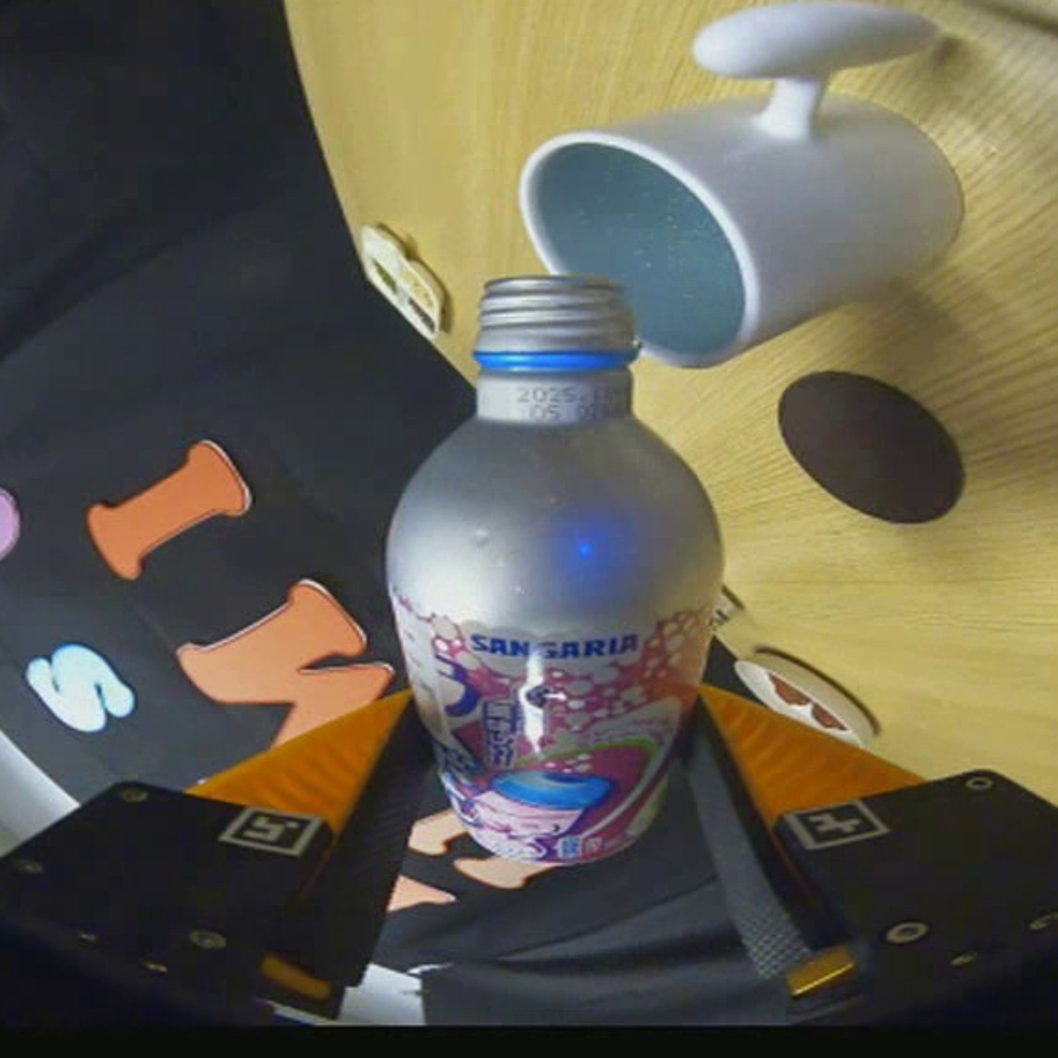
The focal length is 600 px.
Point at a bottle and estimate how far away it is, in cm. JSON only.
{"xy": [558, 552], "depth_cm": 9.3}
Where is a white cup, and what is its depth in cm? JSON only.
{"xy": [746, 203], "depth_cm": 8.5}
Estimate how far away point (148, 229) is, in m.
0.607
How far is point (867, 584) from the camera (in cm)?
26.1
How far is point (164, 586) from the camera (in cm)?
66.4
